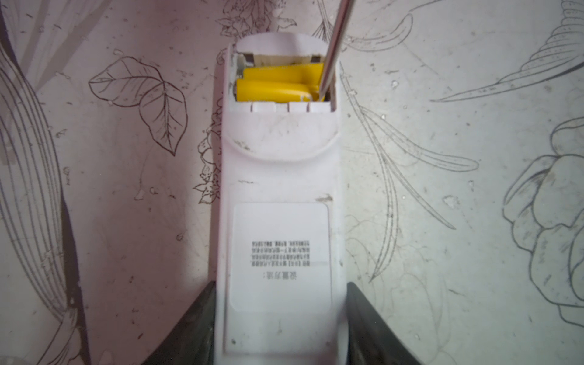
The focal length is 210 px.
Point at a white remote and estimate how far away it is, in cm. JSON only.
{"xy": [280, 317], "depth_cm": 8.1}
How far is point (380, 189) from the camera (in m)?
0.105
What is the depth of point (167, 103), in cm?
11.4
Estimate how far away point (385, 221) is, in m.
0.102
